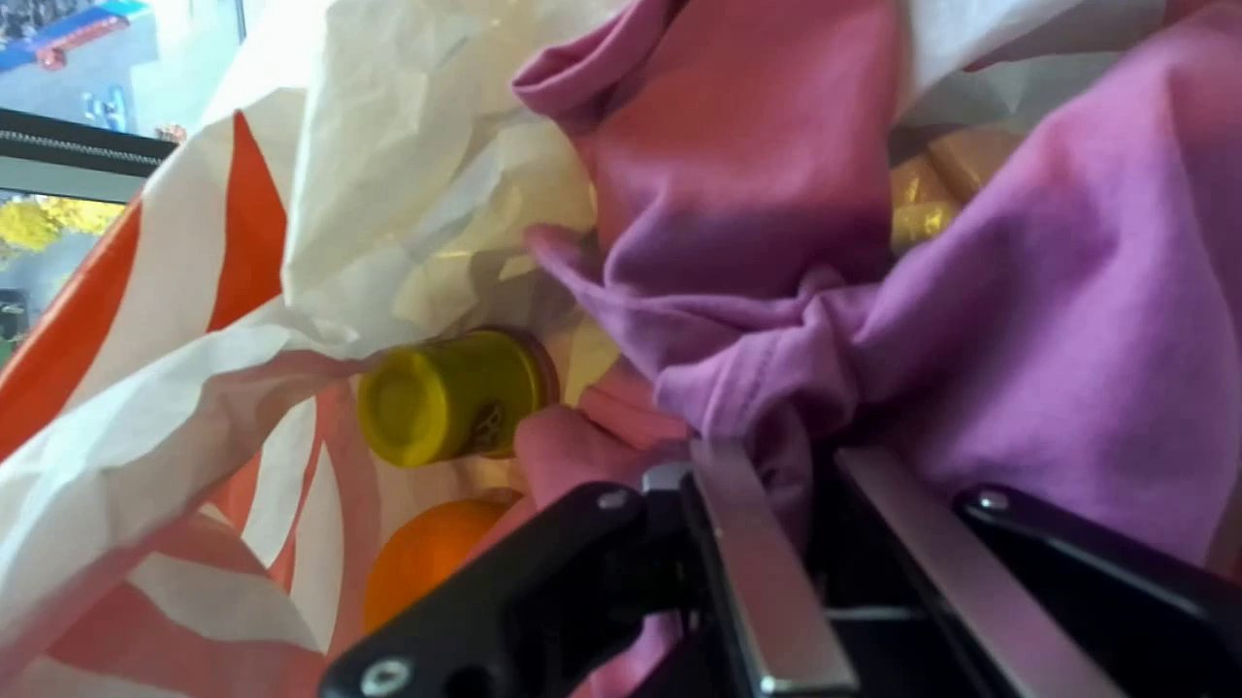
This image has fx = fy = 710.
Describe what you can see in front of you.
You are looking into a white plastic bag with orange-red stripes, with pinkish-purple fabric bunched up at your gripper's jaws. A small yellow tub lies on its side to the left of the fabric, with a round orange object below it. At the upper left, beyond the bag, there is a bright, blurry background with a dark strip across it.
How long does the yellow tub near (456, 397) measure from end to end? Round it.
Around 3 inches long.
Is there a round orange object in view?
Yes, near the gripper.
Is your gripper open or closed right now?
It looks partly open, with a gap between its two jaws and purple fabric at their tips.
